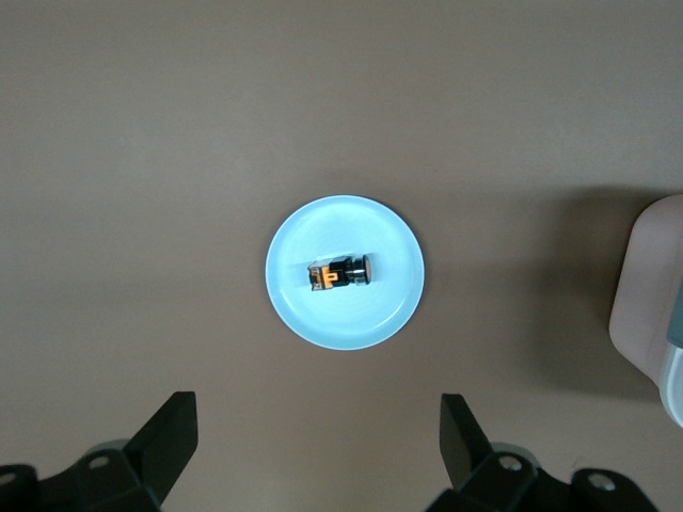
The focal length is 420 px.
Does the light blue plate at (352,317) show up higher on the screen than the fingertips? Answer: Yes
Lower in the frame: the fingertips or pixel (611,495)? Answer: Pixel (611,495)
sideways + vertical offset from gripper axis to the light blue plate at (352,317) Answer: 1.9cm to the right, then 3.7cm down
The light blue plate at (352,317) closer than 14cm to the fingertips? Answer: No
